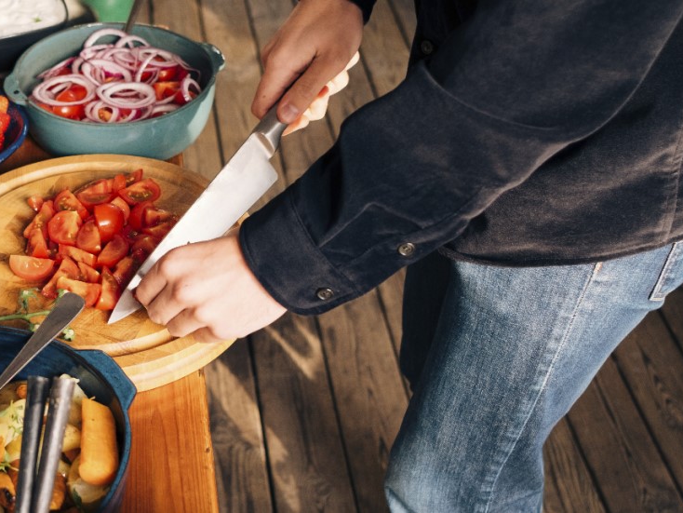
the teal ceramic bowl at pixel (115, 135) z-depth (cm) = 115.6
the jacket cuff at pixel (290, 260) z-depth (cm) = 85.7
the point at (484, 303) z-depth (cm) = 100.2
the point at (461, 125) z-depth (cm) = 76.6
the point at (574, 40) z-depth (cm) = 72.5
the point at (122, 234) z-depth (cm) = 109.6
